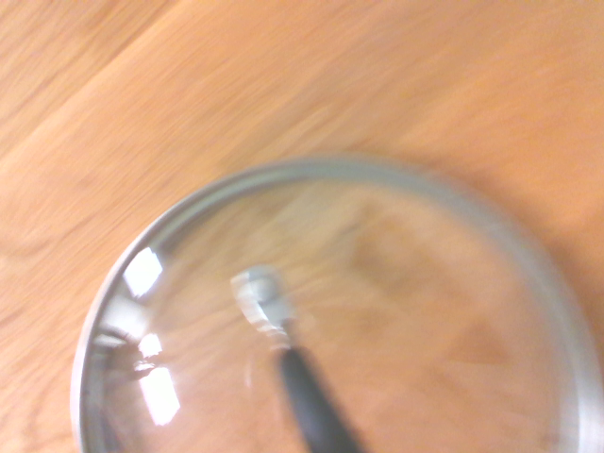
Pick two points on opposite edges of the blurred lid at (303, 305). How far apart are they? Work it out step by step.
True span ≈ 15.2 cm
Endpoints: (92, 305), (574, 305)
Apparent span = 574 − 92 = 482 px
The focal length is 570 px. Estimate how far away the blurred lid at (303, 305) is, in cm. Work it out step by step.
Depth = focal length × true span / apparent span = 570 × 15.2 / 482 = 18.0 cm
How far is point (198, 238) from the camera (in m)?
0.181
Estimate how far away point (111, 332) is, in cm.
18.2
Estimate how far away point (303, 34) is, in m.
0.181
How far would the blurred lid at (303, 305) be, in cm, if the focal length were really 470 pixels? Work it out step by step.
Depth = focal length × true span / apparent span = 470 × 15.2 / 482 = 14.8 cm
